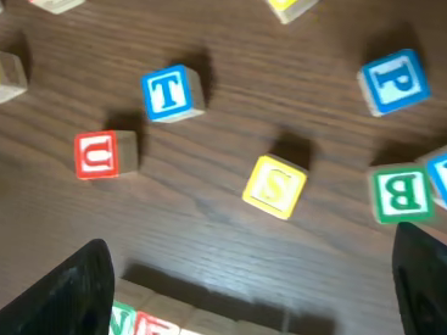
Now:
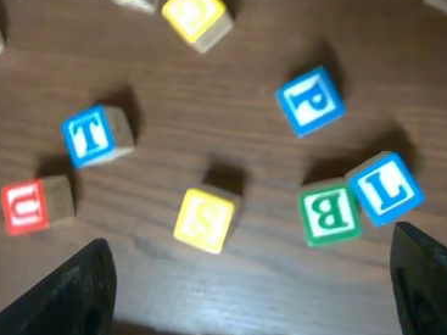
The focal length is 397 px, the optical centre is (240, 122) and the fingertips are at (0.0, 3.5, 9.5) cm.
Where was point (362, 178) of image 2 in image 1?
[440, 163]
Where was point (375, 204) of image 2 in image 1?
out of view
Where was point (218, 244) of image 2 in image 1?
[287, 211]
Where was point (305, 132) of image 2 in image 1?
[385, 111]
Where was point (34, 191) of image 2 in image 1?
[107, 142]
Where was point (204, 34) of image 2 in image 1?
[292, 5]
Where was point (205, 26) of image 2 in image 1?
out of view
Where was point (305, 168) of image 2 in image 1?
[375, 149]
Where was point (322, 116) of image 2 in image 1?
[406, 97]
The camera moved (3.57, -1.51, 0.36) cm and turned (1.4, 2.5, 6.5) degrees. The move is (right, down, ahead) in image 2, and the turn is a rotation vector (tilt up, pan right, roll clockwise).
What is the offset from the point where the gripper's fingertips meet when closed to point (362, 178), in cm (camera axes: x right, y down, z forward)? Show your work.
In image 1: (440, 163)
Lens distortion: small
Without the rotation = (440, 163) rotated by (-1.4, -2.5, -6.5) degrees = (423, 150)
Parallax in x = 423 - 362 = 61 px
Pixels from centre = 423 - 240 = 183 px
Depth = (focal length * move right - pixels from centre * move ahead) / parallax = (397 * 3.57 - 183 * 0.36) / 61 = (1417.29 - 65.88) / 61 = 1351.41 / 61 = 22.2 cm
Right of the camera = (x - centre x) * depth / focal length = (362 - 240) * 22.2 / 397 = 6.8 cm
Down from the camera = (y - centre y) * depth / focal length = (178 - 122) * 22.2 / 397 = 3.1 cm
From the fingertips = (right, down, depth) - fingertips = (6.8, 3.1, 22.2) - (0.0, 3.5, 9.5) = (6.8, -0.4, 12.7) cm
Would closing now pinch that exact spot? no
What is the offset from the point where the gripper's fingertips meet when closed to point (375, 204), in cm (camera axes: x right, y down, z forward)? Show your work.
In image 1: out of view, so can't triangulate
Depth ≈ 21.4 cm
Right of the camera = (x - centre x) * depth / focal length = (375 - 240) * 21.4 / 397 = 7.3 cm
Down from the camera = (y - centre y) * depth / focal length = (204 - 122) * 21.4 / 397 = 4.4 cm
From the fingertips = (right, down, depth) - fingertips = (7.3, 4.4, 21.4) - (0.0, 3.5, 9.5) = (7.3, 0.9, 11.9) cm
Would closing now pinch that exact spot? no
